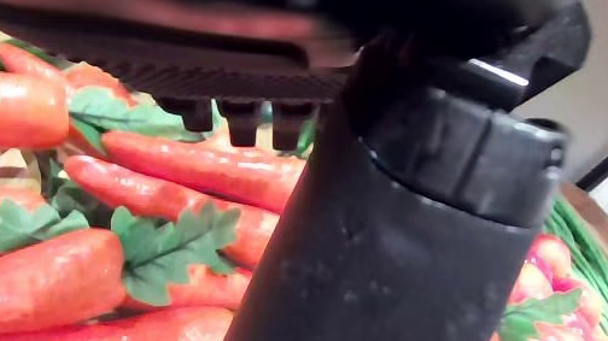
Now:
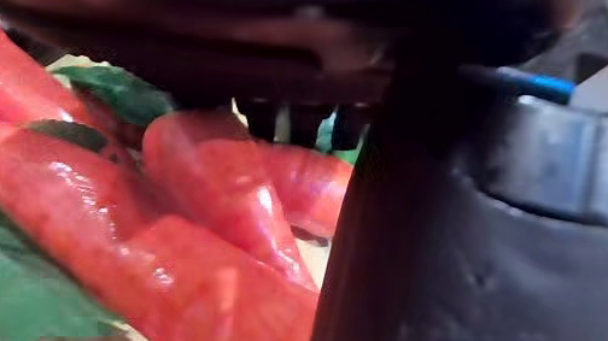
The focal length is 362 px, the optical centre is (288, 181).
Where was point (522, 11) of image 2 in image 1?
on the gripper
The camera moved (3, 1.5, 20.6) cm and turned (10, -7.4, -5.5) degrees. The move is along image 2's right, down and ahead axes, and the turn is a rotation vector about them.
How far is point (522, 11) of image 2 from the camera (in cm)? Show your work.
Match in image 1: it moves with the camera, so can't triangulate
Depth ≈ 5.0 cm
